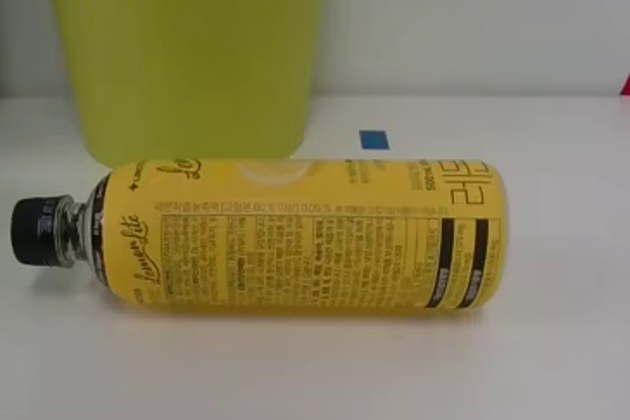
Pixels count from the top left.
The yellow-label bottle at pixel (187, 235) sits 27.0 cm from the camera.
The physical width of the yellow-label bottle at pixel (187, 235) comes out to 6.3 cm.
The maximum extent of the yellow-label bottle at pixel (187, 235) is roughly 20.4 cm.
